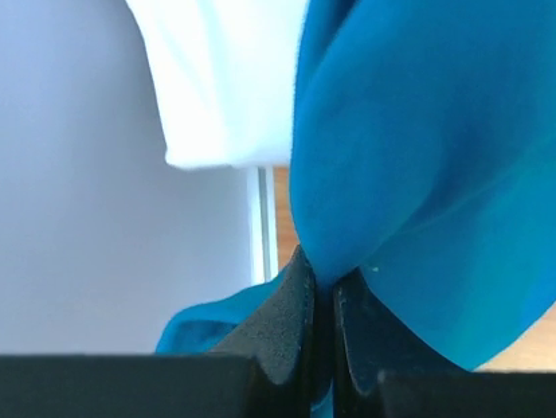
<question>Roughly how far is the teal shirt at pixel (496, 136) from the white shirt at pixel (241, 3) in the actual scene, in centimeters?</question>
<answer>approx. 15.8 cm</answer>
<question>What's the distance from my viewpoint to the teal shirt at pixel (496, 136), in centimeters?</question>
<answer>approx. 15.7 cm</answer>
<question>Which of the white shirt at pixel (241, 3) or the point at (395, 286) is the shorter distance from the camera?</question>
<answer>the point at (395, 286)</answer>
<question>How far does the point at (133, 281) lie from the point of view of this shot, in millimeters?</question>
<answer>approx. 339 mm</answer>
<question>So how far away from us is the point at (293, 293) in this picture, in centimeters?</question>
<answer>approx. 10.9 cm</answer>
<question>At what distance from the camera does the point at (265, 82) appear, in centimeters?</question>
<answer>approx. 25.9 cm</answer>
